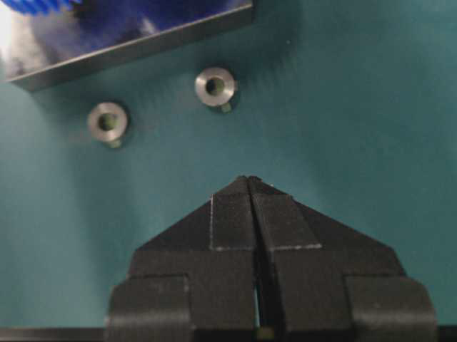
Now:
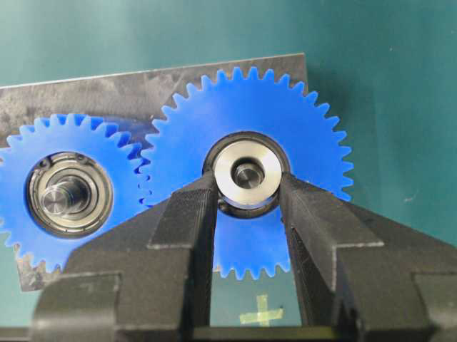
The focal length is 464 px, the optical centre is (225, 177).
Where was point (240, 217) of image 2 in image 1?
out of view
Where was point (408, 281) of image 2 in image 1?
on the gripper
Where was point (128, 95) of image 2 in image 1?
out of view
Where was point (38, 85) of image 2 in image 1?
out of view
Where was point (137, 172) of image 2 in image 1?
out of view
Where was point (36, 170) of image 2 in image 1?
out of view
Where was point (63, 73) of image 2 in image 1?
out of view
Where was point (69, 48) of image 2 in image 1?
out of view
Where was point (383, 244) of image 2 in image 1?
on the gripper
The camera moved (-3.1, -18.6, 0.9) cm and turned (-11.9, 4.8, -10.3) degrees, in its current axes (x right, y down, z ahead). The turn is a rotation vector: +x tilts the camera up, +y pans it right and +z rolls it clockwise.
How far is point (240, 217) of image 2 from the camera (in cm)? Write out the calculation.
In image 1: out of view, so can't triangulate
Depth by eye ~ 17.9 cm
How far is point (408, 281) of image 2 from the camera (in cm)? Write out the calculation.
In image 1: it moves with the camera, so can't triangulate
Depth by eye ~ 7.9 cm
